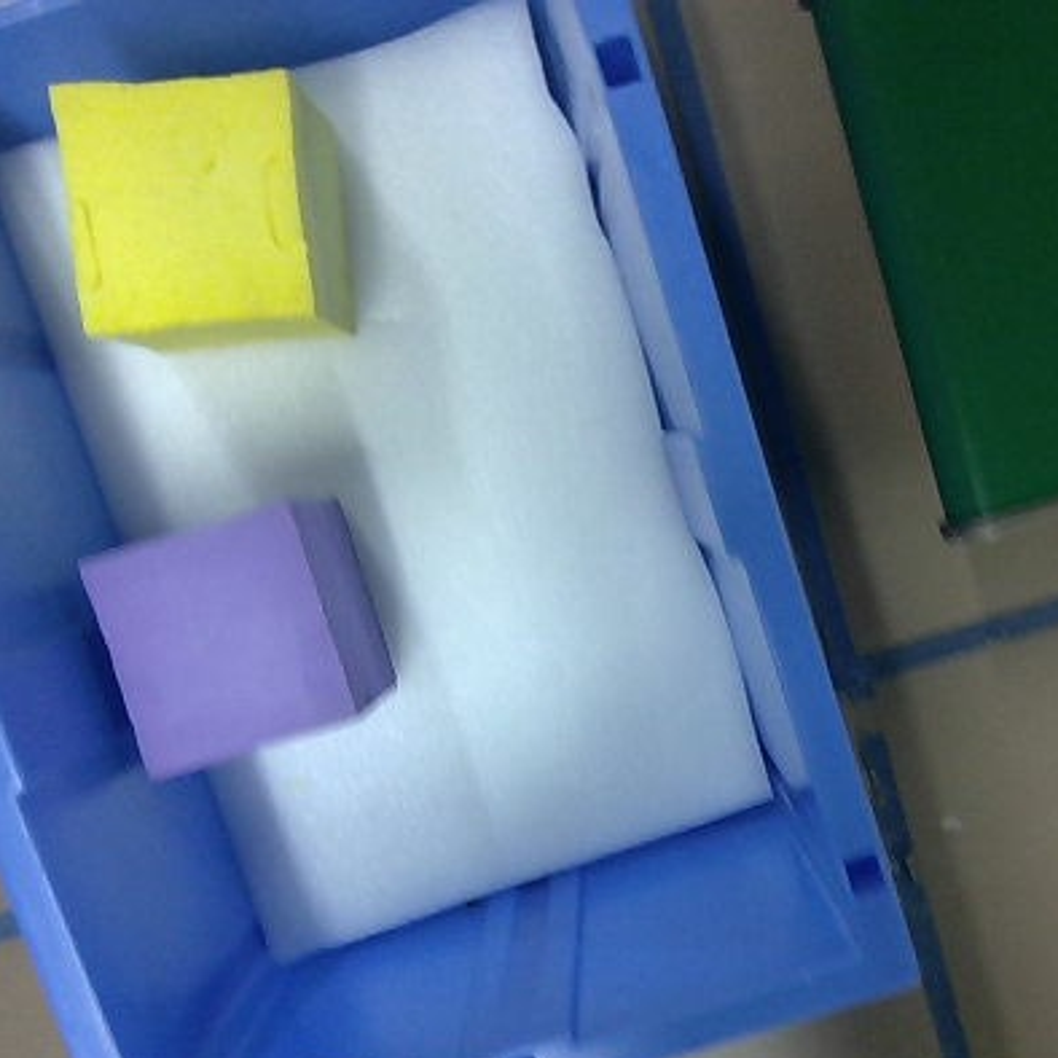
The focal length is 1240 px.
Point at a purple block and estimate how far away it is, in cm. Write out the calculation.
Pixel: (243, 632)
Edge pixels: (116, 672), (366, 589)
Span in pixels = sqrt((366 - 116)^2 + (672 - 589)^2) = 263 px
Real span: about 7.5 cm
Depth = focal length * real span / span in pixels = 1240 * 7.5 / 263 = 35.4 cm
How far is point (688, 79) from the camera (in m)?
0.40
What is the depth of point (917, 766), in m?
0.44
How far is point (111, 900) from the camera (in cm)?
31.8
